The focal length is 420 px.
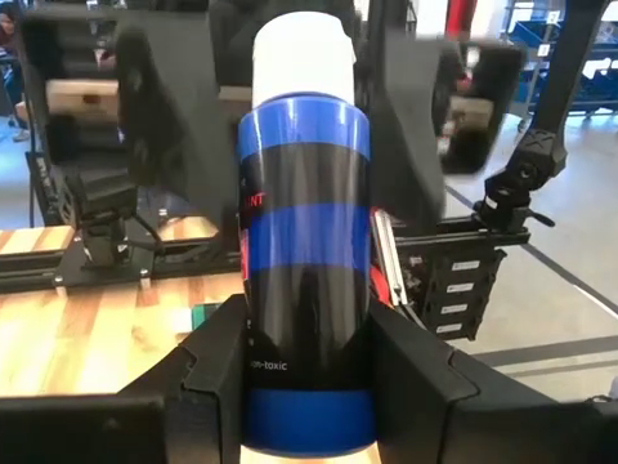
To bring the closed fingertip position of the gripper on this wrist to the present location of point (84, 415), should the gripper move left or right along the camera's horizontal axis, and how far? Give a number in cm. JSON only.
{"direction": "left", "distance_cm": 1.9}

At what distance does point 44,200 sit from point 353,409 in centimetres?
261.9

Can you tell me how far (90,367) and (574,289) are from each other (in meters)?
2.338

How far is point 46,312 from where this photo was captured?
1.594ft

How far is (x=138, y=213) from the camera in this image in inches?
24.21

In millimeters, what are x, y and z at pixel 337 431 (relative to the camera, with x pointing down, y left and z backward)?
(39, -5, -81)

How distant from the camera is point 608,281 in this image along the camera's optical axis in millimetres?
2243

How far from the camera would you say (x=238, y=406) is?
8.0 centimetres

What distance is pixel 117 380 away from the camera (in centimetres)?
40.2

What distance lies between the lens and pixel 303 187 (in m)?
0.089

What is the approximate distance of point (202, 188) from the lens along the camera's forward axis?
103mm

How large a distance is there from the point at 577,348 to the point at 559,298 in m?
0.364

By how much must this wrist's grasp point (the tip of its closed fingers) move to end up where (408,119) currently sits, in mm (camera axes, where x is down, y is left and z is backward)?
(-53, -28, -15)

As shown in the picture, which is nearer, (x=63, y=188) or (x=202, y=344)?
(x=202, y=344)

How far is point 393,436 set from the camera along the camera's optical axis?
0.085m

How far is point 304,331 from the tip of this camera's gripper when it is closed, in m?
0.026

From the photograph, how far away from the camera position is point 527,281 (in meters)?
2.205

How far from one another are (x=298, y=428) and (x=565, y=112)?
2.236 feet

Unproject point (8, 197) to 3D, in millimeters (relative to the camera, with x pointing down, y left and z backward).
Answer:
(-228, 2004, -2603)

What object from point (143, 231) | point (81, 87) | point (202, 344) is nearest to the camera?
point (202, 344)

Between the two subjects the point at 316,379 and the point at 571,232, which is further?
the point at 571,232

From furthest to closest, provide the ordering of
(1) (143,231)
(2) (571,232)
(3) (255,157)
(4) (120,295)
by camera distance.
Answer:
1. (2) (571,232)
2. (1) (143,231)
3. (4) (120,295)
4. (3) (255,157)

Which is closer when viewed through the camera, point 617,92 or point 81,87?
point 81,87

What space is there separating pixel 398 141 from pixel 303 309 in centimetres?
5.9

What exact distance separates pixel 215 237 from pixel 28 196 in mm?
2705

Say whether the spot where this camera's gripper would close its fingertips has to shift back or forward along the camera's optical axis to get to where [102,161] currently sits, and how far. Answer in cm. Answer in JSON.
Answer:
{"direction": "forward", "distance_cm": 4.9}

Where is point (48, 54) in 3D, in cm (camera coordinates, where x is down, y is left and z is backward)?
(-6.0, 8.9, -13.4)
